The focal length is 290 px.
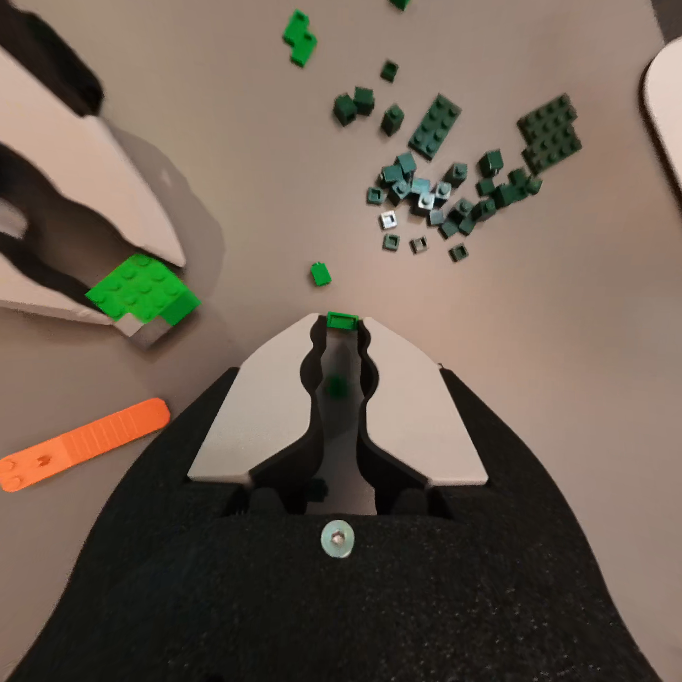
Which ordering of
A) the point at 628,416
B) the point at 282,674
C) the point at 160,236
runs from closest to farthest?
1. the point at 282,674
2. the point at 160,236
3. the point at 628,416

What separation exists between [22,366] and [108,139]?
0.117 m

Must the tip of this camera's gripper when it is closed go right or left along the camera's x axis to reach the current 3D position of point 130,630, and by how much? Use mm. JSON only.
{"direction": "left", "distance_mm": 29}

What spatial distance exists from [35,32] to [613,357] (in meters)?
0.286

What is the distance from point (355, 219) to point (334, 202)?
0.014 m

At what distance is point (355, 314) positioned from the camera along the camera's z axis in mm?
155

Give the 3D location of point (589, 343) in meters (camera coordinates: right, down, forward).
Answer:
(0.146, 0.001, 0.168)

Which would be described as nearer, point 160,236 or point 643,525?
point 160,236

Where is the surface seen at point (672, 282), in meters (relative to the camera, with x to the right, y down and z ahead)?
(0.201, -0.035, 0.173)

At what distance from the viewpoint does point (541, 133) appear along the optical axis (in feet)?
0.523

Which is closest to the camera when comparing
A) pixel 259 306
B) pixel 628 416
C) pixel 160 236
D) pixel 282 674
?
pixel 282 674

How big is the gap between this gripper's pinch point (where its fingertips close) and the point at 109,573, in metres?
0.114

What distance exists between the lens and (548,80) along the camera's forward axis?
165 millimetres

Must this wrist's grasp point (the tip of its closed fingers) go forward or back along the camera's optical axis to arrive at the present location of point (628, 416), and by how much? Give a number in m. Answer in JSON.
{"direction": "forward", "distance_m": 0.027}

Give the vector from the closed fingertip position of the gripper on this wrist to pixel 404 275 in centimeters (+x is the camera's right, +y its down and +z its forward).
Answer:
(3.5, -2.6, 1.4)

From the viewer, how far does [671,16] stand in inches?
6.79

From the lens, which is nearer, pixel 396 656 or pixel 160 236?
pixel 396 656

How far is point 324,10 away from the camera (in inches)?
5.99

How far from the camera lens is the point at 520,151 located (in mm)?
164

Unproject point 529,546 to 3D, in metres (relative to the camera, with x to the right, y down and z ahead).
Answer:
(0.034, 0.038, 0.052)

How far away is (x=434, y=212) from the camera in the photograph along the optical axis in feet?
0.510

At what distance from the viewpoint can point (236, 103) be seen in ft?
0.486

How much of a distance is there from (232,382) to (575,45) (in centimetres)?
26.3

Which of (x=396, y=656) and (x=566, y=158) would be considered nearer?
(x=396, y=656)

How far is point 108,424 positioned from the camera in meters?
0.137

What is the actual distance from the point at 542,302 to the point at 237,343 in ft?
0.566

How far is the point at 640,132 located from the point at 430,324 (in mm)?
173
